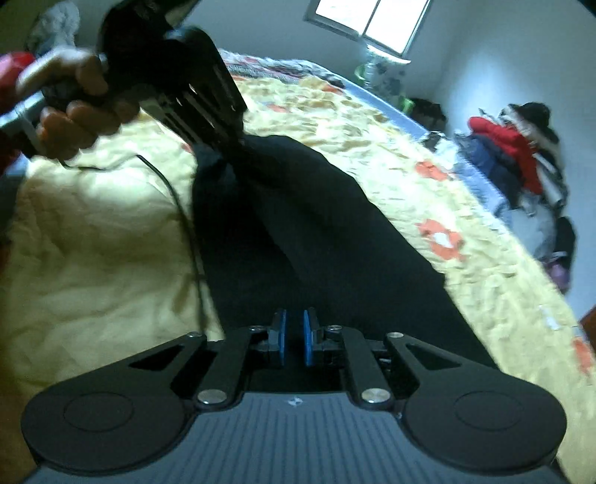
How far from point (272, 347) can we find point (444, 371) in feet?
0.180

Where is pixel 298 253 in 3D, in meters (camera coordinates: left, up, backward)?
(-0.003, -0.003, -0.218)

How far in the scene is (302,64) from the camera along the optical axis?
45.99 inches

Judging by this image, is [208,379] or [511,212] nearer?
[208,379]

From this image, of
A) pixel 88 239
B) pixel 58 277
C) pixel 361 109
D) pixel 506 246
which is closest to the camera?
pixel 58 277

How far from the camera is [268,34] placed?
1.657 meters

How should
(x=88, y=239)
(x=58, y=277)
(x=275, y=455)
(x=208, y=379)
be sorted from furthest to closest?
(x=88, y=239) → (x=58, y=277) → (x=208, y=379) → (x=275, y=455)

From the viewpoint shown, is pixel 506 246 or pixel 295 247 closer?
pixel 295 247

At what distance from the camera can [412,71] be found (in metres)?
2.219

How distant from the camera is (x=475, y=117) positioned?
5.316 ft

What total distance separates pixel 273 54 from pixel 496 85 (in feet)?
6.833

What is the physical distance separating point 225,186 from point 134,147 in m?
0.146

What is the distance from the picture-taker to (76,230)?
176 millimetres

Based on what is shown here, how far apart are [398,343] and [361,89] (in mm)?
1580

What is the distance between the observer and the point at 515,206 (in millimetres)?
1426

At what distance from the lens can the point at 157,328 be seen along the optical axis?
0.503 feet

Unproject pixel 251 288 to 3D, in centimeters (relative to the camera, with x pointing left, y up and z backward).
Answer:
(3.0, -2.7, -19.3)

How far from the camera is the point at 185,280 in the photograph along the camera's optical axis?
0.188m

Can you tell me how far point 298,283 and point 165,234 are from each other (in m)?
0.113

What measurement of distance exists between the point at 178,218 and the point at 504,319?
398 mm

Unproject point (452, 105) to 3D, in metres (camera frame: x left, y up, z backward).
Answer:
(-1.635, 1.501, -2.269)

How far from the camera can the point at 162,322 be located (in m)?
0.158

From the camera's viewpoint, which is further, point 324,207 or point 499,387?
point 324,207
